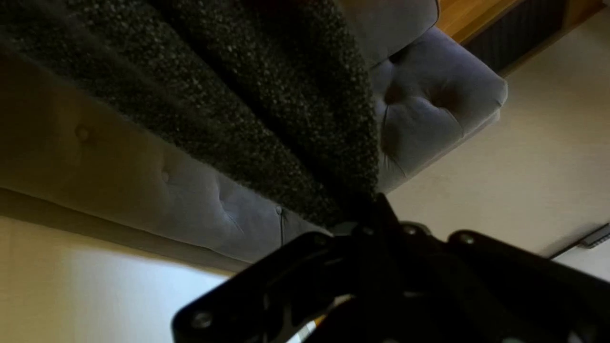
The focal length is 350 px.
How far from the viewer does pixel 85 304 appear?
551mm

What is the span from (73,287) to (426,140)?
75.6 cm

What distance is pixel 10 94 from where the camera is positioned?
0.438 metres

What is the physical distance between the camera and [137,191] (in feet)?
1.933

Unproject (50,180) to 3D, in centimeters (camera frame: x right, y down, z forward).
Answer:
(-35.2, 0.9, 47.9)

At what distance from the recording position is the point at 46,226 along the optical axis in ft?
1.704

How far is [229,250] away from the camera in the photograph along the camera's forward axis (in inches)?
32.06

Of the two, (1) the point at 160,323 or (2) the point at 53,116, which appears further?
(1) the point at 160,323

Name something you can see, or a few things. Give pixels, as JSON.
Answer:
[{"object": "towel", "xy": [267, 109]}]

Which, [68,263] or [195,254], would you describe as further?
[195,254]

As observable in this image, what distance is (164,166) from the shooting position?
25.27 inches

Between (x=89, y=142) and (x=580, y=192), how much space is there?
190.4cm

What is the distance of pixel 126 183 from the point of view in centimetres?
57.1

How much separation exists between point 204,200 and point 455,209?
1.457 meters

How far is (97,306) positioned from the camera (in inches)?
22.28

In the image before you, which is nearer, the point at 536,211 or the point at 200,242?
the point at 200,242

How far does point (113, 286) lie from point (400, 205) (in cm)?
156.5

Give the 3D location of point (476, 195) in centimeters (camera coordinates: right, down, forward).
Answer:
(85.6, 10.9, 177.8)
